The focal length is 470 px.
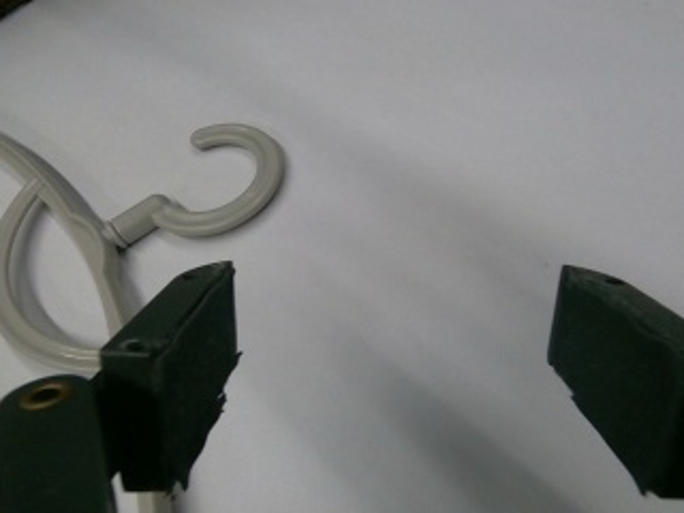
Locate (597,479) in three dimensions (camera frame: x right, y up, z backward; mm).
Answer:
(73, -64, -132)

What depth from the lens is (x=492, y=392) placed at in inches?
5.88

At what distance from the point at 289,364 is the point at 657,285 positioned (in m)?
0.13

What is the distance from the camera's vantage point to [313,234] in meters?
0.19

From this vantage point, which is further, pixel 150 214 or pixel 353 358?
pixel 150 214

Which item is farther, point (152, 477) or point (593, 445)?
point (593, 445)

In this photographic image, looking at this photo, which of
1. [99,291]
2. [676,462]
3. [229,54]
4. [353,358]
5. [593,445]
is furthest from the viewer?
[229,54]

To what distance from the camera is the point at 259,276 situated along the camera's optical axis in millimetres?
185

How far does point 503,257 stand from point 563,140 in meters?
0.06

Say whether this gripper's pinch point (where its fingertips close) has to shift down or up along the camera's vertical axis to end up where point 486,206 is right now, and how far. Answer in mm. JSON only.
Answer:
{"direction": "up", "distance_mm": 27}

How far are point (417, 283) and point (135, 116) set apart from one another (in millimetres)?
178

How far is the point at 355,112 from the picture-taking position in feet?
0.73

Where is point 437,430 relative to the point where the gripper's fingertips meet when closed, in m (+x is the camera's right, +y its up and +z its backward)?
(0.020, -0.049, -0.034)

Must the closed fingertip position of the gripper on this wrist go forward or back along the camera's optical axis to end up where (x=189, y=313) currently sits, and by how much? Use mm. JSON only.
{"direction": "back", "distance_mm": 35}

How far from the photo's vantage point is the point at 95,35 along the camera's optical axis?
29.5 centimetres

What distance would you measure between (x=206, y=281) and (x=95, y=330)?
0.403 ft

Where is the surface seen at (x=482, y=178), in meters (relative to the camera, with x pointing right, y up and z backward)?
(0.058, 0.032, -0.192)

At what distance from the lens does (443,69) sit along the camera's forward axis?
0.752 feet

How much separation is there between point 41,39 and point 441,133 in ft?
0.90

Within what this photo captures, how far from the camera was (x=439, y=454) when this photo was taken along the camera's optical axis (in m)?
0.14

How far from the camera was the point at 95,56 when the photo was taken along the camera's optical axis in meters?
0.28

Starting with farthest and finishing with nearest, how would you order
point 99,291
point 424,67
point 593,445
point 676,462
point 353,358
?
point 424,67 → point 99,291 → point 353,358 → point 593,445 → point 676,462

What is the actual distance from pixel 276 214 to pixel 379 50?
112mm

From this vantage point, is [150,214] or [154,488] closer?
[154,488]

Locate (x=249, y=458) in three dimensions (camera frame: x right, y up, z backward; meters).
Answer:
(-0.030, -0.066, -0.151)

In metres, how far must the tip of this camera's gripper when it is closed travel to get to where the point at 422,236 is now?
0.07

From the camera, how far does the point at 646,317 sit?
2.94 inches
